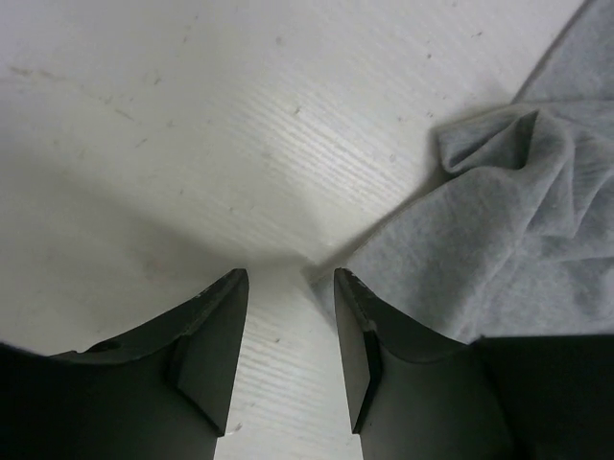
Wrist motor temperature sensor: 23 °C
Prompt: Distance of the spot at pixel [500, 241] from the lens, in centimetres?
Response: around 16.3 centimeters

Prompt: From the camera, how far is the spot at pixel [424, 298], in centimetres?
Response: around 18.9 centimeters

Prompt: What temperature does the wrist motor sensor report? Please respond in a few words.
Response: 23 °C

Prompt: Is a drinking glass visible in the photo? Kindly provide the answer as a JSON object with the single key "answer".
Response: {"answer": "no"}

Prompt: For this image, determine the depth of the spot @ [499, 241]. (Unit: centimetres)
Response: around 16.4 centimeters

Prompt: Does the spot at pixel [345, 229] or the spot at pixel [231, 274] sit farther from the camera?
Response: the spot at pixel [345, 229]

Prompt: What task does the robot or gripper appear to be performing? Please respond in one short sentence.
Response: The gripper appears to be manipulating a piece of cloth, possibly to grasp its corner.

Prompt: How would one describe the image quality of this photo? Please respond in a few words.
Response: Somewhat soft and blurry.

